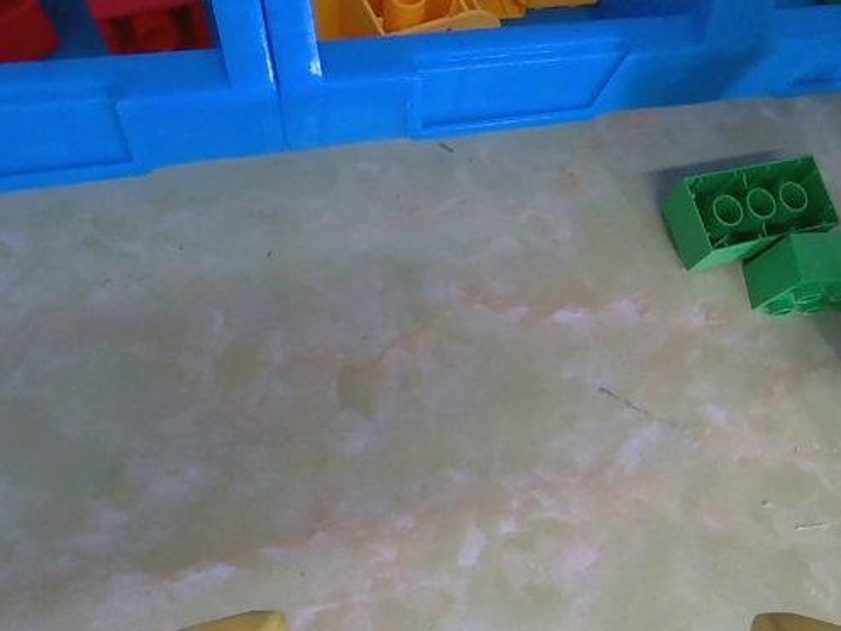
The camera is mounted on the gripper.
Which direction would be a mistaken instruction for sliding from the green lego at (723,214) over to the red lego at (134,19) in this image, left or right?
Right
From the camera's view, which side of the gripper, right or left, is opposite the side the red lego at (134,19) is on?
Right
